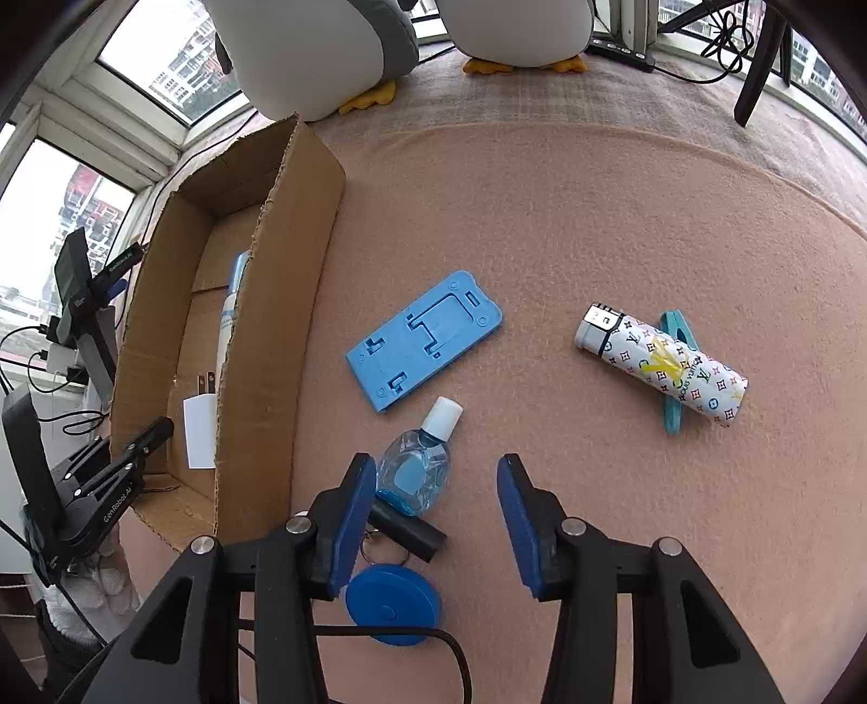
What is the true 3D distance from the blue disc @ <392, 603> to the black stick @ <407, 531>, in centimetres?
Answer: Around 4.2cm
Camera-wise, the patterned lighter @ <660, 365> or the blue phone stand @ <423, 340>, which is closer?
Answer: The patterned lighter
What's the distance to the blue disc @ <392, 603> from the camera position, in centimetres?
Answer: Around 13.8cm
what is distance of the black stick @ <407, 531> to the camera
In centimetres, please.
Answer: Around 14.3cm
